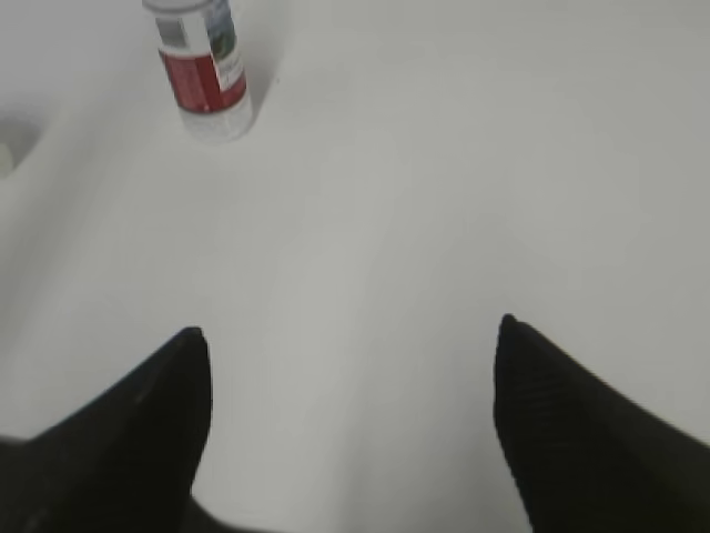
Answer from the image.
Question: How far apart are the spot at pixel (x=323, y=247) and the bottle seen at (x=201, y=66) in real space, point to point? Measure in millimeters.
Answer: 168mm

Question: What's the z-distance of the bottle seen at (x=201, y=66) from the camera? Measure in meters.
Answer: 0.421m

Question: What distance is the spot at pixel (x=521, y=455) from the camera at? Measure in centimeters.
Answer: 10.5cm

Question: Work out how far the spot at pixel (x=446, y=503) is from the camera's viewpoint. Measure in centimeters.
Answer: 31.3cm

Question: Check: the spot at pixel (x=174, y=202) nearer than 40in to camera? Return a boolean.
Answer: true

